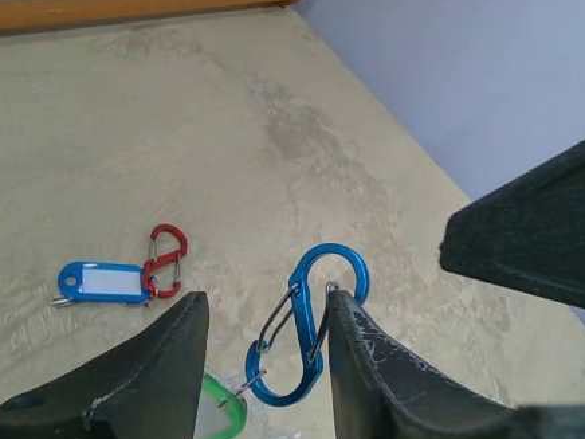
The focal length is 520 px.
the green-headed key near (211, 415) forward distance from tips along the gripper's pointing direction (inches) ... 0.9
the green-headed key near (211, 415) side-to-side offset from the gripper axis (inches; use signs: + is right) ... -1.4
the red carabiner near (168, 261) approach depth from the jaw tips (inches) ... 4.0
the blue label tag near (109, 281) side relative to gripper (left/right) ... left
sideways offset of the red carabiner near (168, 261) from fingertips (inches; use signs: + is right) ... -2.5
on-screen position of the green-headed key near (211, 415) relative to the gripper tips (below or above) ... below
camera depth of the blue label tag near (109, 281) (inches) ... 10.7
